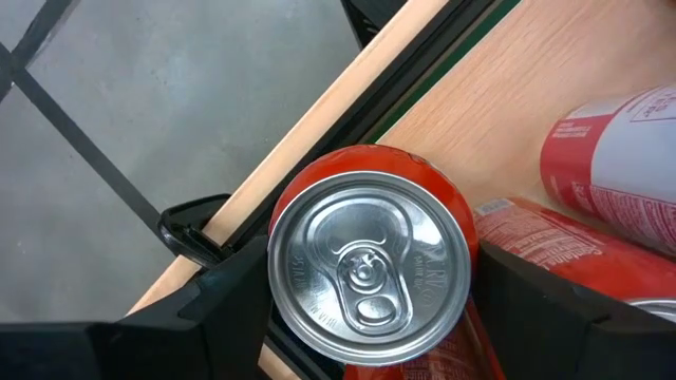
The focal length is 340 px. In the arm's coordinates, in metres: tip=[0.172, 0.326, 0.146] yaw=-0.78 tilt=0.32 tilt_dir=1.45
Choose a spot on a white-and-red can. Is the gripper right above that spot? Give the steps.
White-and-red can: at (612, 158)
Where the gripper would land: (372, 252)
Gap right in the image: about 0.085 m
Gap up in the image: about 0.029 m
Image right, in the arm's axes = (cos(yaw), sin(yaw)) = (cos(-0.78), sin(-0.78)) = (0.711, -0.703)
Image up, in the arm's axes = (-sin(yaw), cos(yaw)) = (0.703, 0.711)
Move = gap right * image right + gap up * image up = 0.085 * (0.711, -0.703) + 0.029 * (0.703, 0.711) = (0.081, -0.039) m
Goal = tip + move = (0.172, 0.326) + (0.081, -0.039) = (0.253, 0.287) m
Distance to move = sqrt(0.081^2 + (-0.039)^2) = 0.090 m
Lined up (within 0.02 m)? 0.090 >= 0.02, so no
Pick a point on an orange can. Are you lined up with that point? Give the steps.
Orange can: at (369, 263)
Where the gripper would land: (372, 252)
Gap right in the image: about 0.001 m
Gap up in the image: about 0.003 m
Image right, in the arm's axes = (cos(yaw), sin(yaw)) = (cos(-0.78), sin(-0.78)) = (0.711, -0.703)
Image up, in the arm's axes = (-sin(yaw), cos(yaw)) = (0.703, 0.711)
Move = gap right * image right + gap up * image up = 0.001 * (0.711, -0.703) + 0.003 * (0.703, 0.711) = (0.003, 0.001) m
Goal = tip + move = (0.172, 0.326) + (0.003, 0.001) = (0.175, 0.327) m
Distance to move = sqrt(0.003^2 + 0.001^2) = 0.003 m
Lined up (within 0.02 m)? 0.003 < 0.02, so yes
